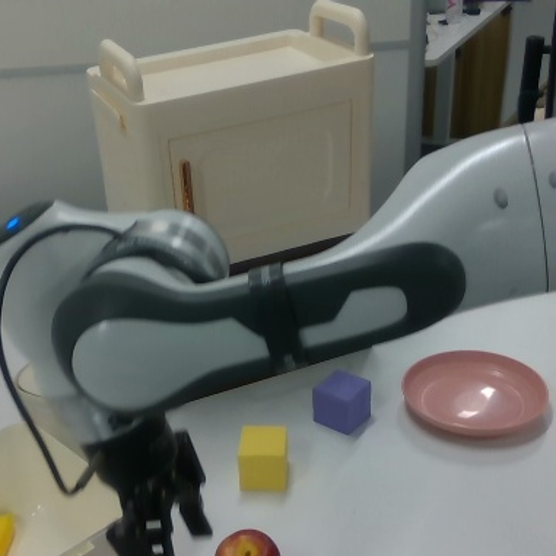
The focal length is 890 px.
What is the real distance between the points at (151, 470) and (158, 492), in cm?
3.4
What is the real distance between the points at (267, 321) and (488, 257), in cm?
13.7
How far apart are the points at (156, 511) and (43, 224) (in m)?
0.266
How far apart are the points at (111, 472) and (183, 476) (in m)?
0.088
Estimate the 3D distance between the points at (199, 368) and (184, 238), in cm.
10.7
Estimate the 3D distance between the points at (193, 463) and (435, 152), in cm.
36.8
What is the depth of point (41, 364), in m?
0.671
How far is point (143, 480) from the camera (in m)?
0.720
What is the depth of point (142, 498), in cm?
72.9
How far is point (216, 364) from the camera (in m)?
0.550
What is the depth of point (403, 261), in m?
0.517
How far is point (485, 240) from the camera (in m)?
0.529
